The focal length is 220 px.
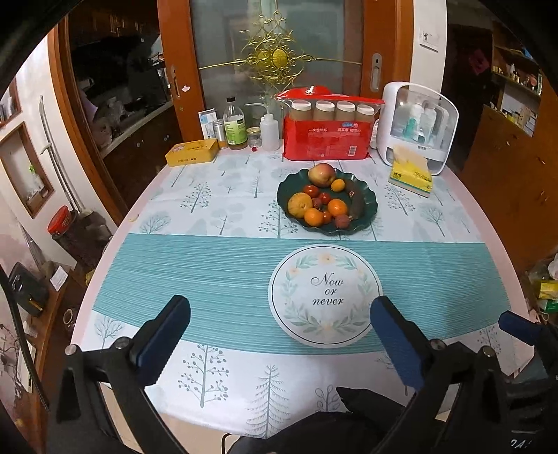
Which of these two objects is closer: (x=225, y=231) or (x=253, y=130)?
(x=225, y=231)

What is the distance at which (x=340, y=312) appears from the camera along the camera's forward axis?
33.4cm

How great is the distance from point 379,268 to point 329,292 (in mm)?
116

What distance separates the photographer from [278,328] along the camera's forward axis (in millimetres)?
323

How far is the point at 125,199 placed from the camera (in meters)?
1.250

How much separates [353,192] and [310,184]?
0.123 metres

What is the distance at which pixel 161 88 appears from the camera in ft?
5.343

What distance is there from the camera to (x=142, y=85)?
1.525m

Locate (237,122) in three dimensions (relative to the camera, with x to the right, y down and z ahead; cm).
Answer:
(-13.8, -39.5, 65.8)

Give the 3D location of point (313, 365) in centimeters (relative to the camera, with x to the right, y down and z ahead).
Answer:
(5.3, 19.3, 28.0)

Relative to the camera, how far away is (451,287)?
13.16 inches

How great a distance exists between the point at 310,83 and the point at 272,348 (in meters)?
0.824

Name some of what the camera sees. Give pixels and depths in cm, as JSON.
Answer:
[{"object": "apple", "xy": [322, 175], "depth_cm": 50.8}, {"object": "white storage box", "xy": [417, 127], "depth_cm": 53.9}, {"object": "yellow tissue pack", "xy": [412, 175], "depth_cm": 51.3}, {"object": "yellow tin", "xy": [192, 152], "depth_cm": 66.6}, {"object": "dark green scalloped plate", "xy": [370, 203], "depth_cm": 48.4}]

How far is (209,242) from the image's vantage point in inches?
17.63

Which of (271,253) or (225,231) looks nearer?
(271,253)

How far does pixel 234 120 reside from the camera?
656 mm

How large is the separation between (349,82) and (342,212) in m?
0.577

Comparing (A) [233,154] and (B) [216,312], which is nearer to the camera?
(B) [216,312]
